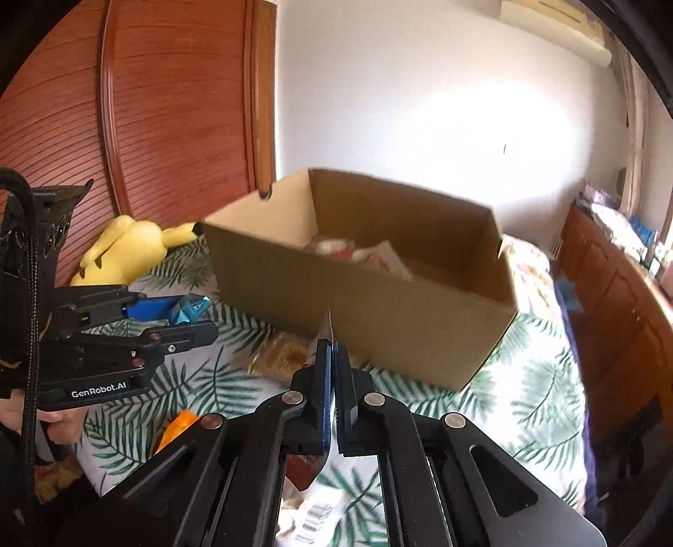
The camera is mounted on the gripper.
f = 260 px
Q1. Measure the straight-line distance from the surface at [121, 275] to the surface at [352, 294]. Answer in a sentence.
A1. As the crow flies, the surface at [121, 275] to the surface at [352, 294] is 0.662m.

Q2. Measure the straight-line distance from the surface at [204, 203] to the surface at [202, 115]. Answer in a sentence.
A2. As the crow flies, the surface at [204, 203] to the surface at [202, 115] is 0.380m.

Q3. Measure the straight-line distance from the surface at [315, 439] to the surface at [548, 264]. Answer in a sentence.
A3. As the crow flies, the surface at [315, 439] to the surface at [548, 264] is 1.335m.

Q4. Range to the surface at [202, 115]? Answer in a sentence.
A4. The range from the camera to the surface at [202, 115] is 0.784m.

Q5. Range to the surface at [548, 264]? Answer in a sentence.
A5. In this image, the depth of the surface at [548, 264] is roughly 0.900m.

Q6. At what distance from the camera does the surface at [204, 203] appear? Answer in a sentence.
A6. Relative to the camera, the surface at [204, 203] sits at a depth of 0.976m.

